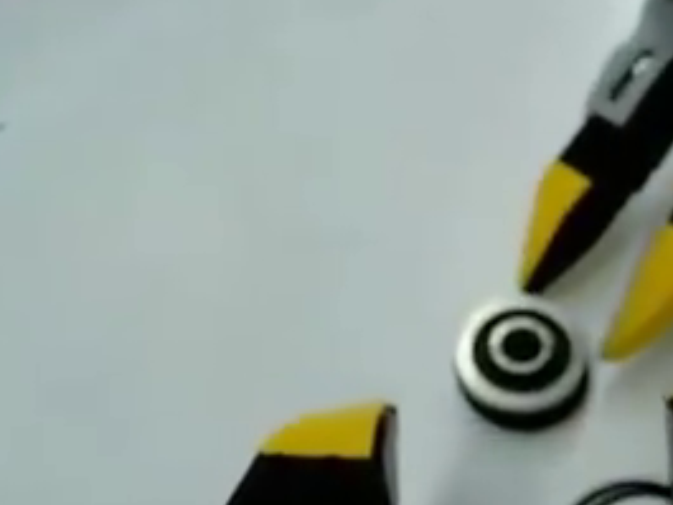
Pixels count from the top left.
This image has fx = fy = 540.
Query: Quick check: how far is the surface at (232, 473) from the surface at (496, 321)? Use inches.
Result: about 4.1 inches
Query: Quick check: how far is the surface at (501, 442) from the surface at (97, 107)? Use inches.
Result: about 13.1 inches
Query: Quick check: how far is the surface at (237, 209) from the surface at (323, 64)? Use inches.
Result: about 4.9 inches
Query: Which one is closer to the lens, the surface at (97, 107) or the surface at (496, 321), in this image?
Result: the surface at (496, 321)
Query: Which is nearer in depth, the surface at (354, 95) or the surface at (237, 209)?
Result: the surface at (237, 209)
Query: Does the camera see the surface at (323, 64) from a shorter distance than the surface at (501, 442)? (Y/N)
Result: N
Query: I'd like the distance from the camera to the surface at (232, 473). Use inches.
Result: about 6.9 inches
